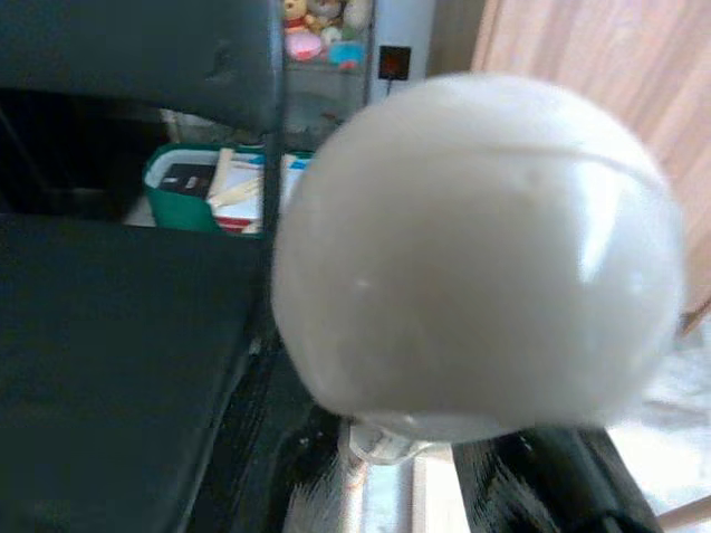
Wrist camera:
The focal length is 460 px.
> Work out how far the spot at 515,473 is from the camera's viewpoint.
6.5cm
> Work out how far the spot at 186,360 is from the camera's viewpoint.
43.8cm
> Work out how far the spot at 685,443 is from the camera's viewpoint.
83.8cm
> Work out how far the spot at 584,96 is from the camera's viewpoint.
61.9cm
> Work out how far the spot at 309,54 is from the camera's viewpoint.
85.4cm
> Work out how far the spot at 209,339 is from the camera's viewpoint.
45.7cm
